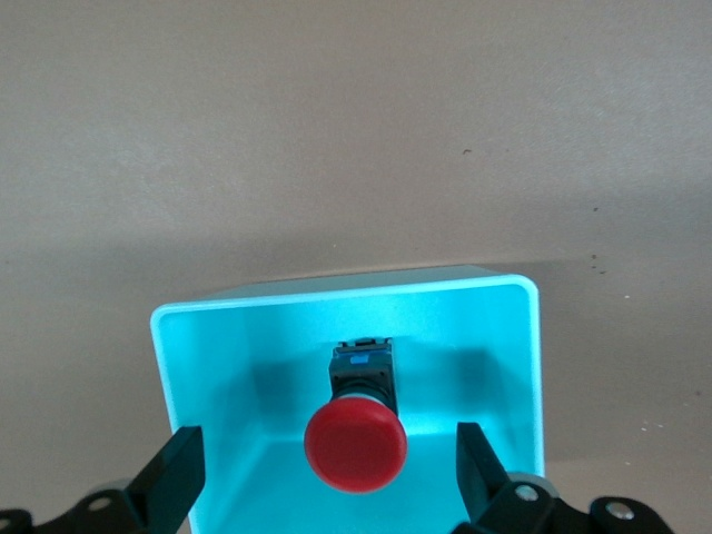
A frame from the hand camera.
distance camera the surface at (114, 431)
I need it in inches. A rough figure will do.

Roughly 10 inches.

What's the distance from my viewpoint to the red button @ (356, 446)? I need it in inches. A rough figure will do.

Approximately 6 inches.

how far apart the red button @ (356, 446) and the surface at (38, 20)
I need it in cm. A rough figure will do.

roughly 25 centimeters

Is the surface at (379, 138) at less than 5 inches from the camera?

no

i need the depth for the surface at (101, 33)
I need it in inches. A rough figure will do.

The surface at (101, 33) sits about 8 inches away.

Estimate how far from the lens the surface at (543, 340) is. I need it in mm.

It's roughly 221 millimeters from the lens.

